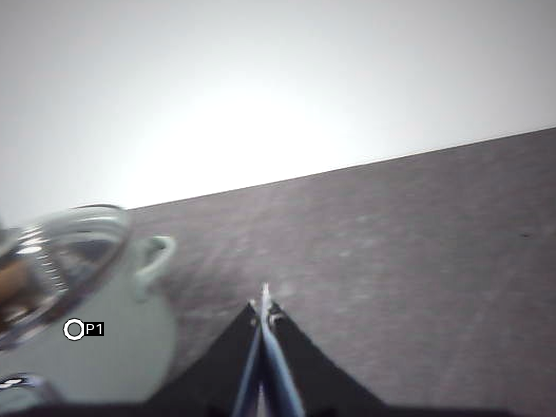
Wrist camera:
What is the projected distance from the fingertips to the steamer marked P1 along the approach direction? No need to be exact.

Roughly 18 centimeters

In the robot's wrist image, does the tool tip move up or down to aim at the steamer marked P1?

Down

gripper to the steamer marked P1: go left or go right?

Left

